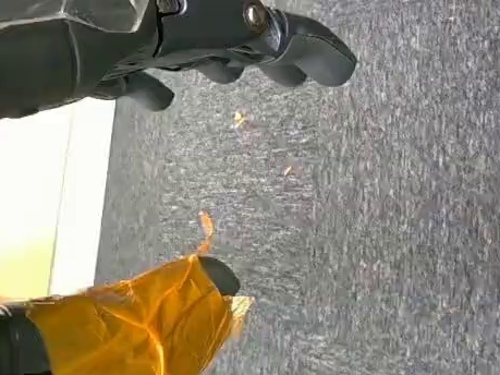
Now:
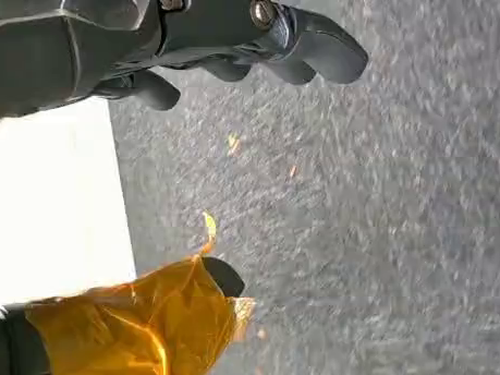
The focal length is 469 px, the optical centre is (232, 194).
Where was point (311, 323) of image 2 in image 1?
[257, 318]
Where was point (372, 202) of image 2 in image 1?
[353, 230]
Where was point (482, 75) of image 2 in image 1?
out of view
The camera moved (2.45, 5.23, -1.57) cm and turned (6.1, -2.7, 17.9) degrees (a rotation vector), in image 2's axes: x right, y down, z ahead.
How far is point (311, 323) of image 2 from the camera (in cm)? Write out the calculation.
In image 1: (257, 318)
Lens distortion: small
With the camera's turn undone = (257, 318) rotated by (-6.1, 2.7, -17.9) degrees = (326, 355)
Shift in y = 355 - 323 = 32 px
Pixels from centre = 355 - 194 = 161 px
Depth = (focal length × move down - pixels from centre × move ahead) / shift = (469 × 5.23 - 161 × (-1.57)) / 32 = (2452.87 - (-252.77)) / 32 = 2705.64 / 32 = 84.6 cm
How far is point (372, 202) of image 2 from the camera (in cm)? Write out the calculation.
In image 1: (353, 230)
Lens distortion: small
With the camera's turn undone = (353, 230) rotated by (-6.1, 2.7, -17.9) degrees = (391, 237)
Shift in y = 237 - 202 = 35 px
Pixels from centre = 237 - 194 = 43 px
Depth = (focal length × move down - pixels from centre × move ahead) / shift = (469 × 5.23 - 43 × (-1.57)) / 35 = (2452.87 - (-67.51)) / 35 = 2520.38 / 35 = 72.0 cm
